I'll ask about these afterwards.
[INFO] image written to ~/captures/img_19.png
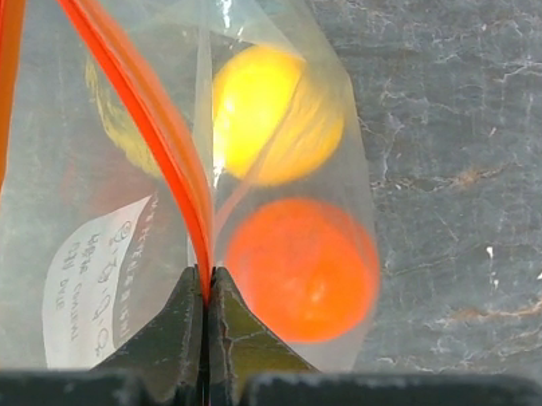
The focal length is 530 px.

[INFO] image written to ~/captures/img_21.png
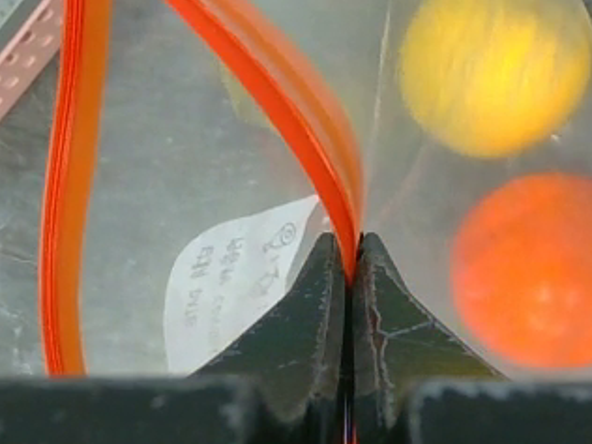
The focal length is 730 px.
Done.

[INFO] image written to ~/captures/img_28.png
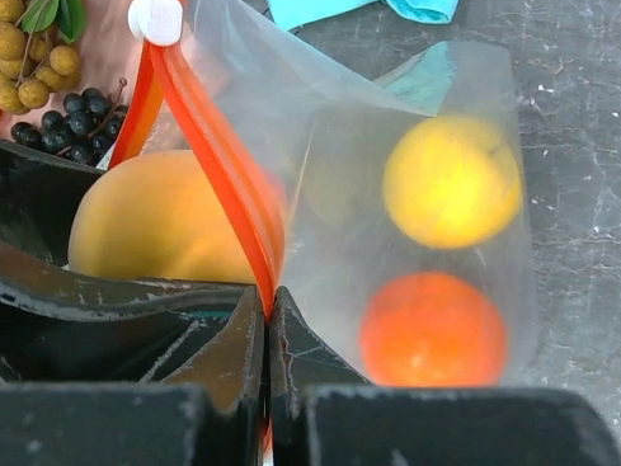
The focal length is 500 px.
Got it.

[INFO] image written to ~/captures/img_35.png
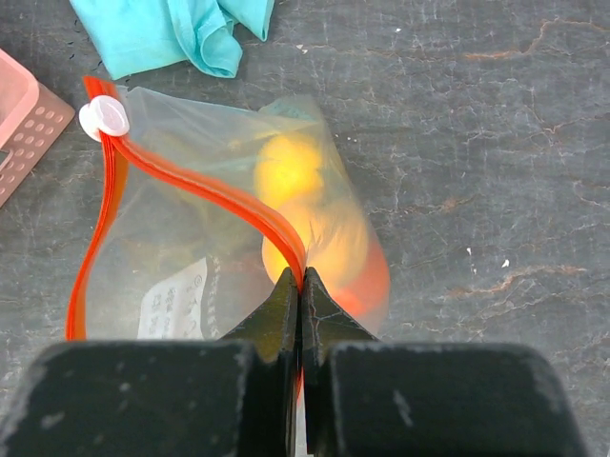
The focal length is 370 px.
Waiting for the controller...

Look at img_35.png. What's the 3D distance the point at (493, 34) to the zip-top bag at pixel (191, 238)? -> Approximately 40.5 cm
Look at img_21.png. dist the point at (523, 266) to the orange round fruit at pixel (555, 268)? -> Approximately 1.5 cm
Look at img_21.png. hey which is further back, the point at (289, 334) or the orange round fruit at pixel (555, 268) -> The orange round fruit at pixel (555, 268)
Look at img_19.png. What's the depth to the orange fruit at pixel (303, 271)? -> Approximately 35.3 cm
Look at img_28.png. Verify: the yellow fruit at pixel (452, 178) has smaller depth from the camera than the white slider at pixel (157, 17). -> No
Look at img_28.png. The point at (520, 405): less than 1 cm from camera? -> No
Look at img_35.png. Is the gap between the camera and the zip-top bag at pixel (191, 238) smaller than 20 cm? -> No
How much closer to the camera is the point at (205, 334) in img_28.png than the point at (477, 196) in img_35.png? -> 27.2 cm
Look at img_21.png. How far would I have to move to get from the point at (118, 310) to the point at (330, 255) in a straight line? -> Approximately 30.4 cm
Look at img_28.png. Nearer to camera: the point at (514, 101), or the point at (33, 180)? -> The point at (33, 180)
